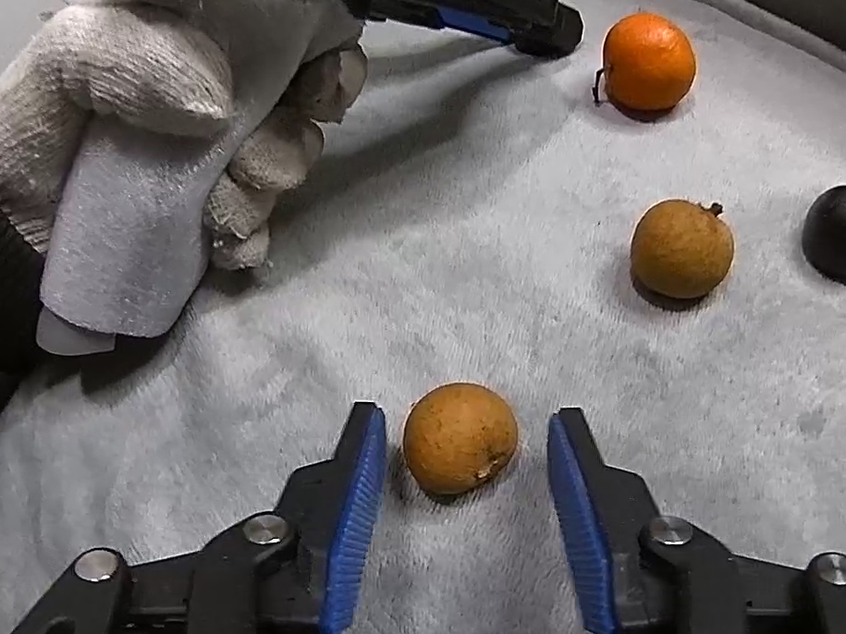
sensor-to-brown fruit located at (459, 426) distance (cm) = 11.8
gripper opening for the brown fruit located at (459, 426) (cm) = 2.6
